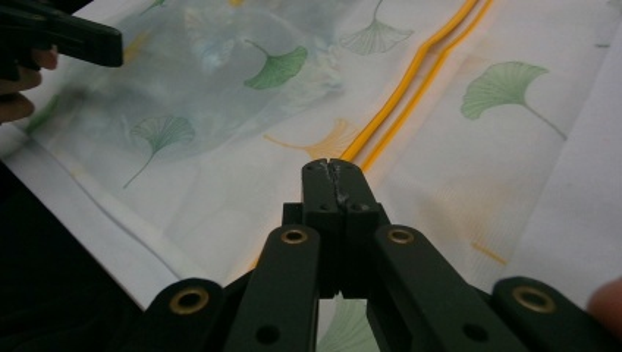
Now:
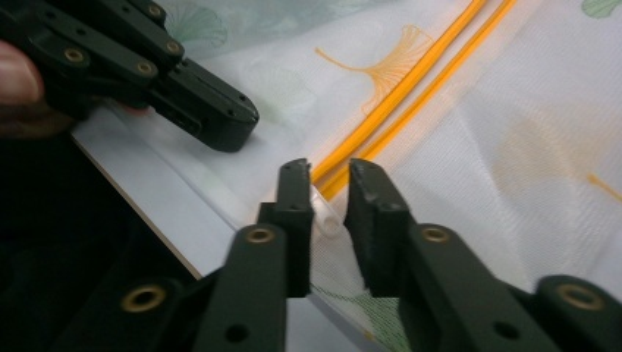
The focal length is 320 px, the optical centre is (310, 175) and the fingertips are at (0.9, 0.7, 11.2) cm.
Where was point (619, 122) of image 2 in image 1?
[497, 192]
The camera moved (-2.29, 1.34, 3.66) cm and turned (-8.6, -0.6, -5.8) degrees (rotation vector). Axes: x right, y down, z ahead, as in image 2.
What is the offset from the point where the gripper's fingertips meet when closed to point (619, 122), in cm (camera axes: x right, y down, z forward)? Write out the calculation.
Match in image 1: (497, 192)
Lens distortion: small
Corrected for the turn = (497, 192) rotated by (8.6, 0.6, 5.8) degrees = (501, 163)
Shift in x = 501 - 619 = -118 px
Pixels from centre = 501 - 310 = 191 px
Depth = (focal length · move right - pixels from centre · move ahead) / shift = (320 · (-2.29) - 191 · 3.66) / (-118) = (-732.8 - 699.06) / (-118) = -1431.86 / (-118) = 12.1 cm
Right of the camera = (x - centre x) · depth / focal length = (619 - 310) · 12.1 / 320 = 11.7 cm
Down from the camera = (y - centre y) · depth / focal length = (122 - 175) · 12.1 / 320 = -2.0 cm
From the fingertips = (right, down, depth) - fingertips = (11.7, -2.0, 12.1) - (0.9, 0.7, 11.2) = (10.8, -2.7, 0.9) cm
Between the fingers? no
